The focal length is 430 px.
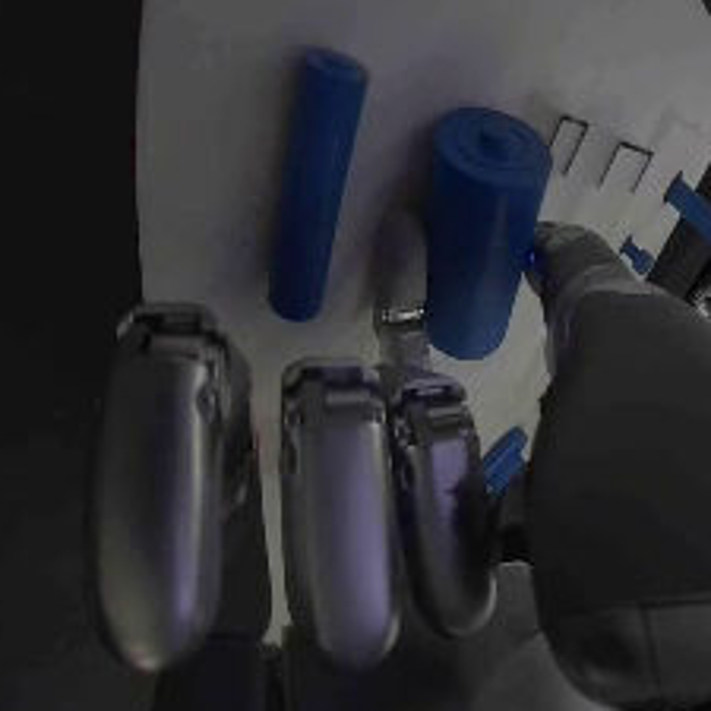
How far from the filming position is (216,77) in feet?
0.248

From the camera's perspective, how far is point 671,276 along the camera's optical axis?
39.2 cm

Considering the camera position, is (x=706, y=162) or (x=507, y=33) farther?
(x=706, y=162)

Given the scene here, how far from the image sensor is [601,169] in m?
0.135

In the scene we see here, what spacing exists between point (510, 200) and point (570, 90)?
0.215 ft

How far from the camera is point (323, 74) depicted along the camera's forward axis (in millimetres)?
74

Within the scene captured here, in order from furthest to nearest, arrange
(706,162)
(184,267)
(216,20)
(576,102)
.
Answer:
1. (706,162)
2. (576,102)
3. (184,267)
4. (216,20)

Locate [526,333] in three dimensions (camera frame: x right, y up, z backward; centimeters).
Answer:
(9.4, 1.0, -22.4)

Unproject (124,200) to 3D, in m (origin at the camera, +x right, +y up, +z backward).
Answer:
(-0.050, 0.024, -0.084)

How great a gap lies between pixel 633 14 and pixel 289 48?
128 mm

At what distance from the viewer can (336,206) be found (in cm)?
9.1

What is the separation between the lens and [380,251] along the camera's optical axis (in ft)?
0.416

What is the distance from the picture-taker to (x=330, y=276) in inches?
4.83

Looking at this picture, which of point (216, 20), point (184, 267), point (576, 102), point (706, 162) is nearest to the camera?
point (216, 20)

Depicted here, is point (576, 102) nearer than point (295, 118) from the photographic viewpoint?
No

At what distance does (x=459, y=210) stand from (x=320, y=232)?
34mm

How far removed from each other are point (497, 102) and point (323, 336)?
7.8 centimetres

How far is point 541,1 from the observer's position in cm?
9.5

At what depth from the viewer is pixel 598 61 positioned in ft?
0.392

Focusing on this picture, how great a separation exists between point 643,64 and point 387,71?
12.5cm

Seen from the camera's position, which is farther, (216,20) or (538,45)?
(538,45)

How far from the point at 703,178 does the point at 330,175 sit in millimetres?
352

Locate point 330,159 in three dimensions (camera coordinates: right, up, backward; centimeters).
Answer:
(-0.6, 3.1, -8.3)
